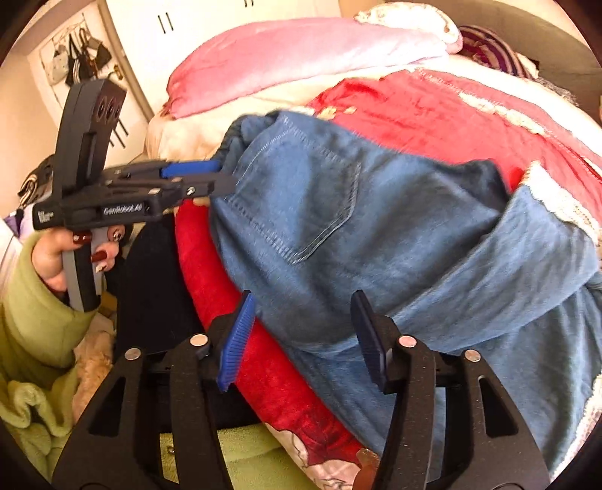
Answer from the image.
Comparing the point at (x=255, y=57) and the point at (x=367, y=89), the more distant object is the point at (x=255, y=57).
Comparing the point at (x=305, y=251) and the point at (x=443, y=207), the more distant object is the point at (x=305, y=251).
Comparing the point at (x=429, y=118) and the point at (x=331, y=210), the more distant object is the point at (x=429, y=118).
